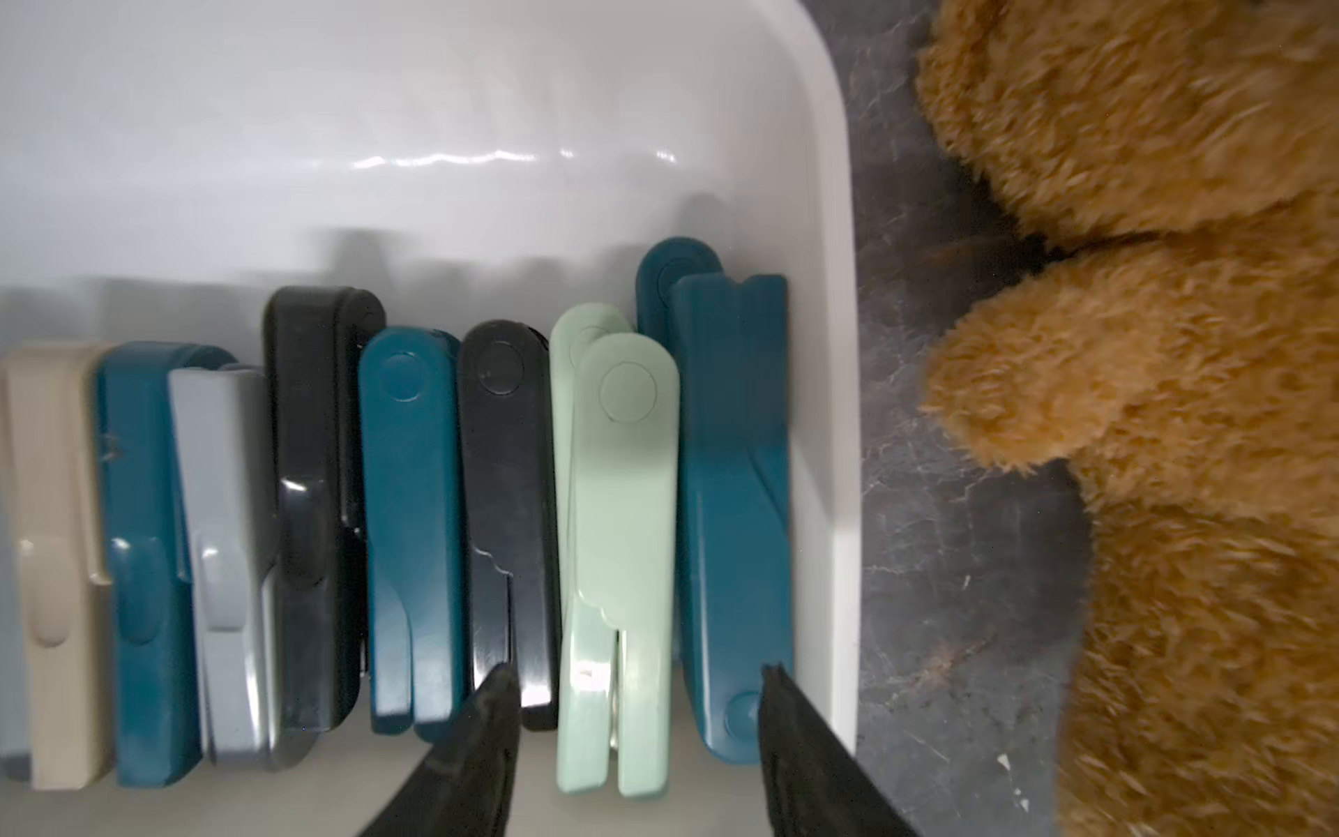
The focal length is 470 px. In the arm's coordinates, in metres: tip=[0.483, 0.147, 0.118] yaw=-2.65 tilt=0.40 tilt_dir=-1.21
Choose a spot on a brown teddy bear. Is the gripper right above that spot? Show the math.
Brown teddy bear: pixel (1160, 363)
Going straight down, the gripper lands at: (640, 588)
Error right in the picture ≈ 0.154 m
Error up in the picture ≈ 0.063 m
Picture right, in the arm's axes = (cos(yaw), sin(yaw)) = (cos(-2.65), sin(-2.65)) = (-0.882, -0.472)
Picture up, in the arm's axes = (-sin(yaw), cos(yaw)) = (0.472, -0.882)
Move = error right · picture right + error up · picture up = 0.154 · (-0.882, -0.472) + 0.063 · (0.472, -0.882) = (-0.106, -0.128) m
Target = tip + move = (0.483, 0.147) + (-0.106, -0.128) = (0.377, 0.019) m
Distance to move = √((-0.106)² + (-0.128)²) = 0.166 m
Lined up (within 0.02 m)? 0.166 ≥ 0.02, so no
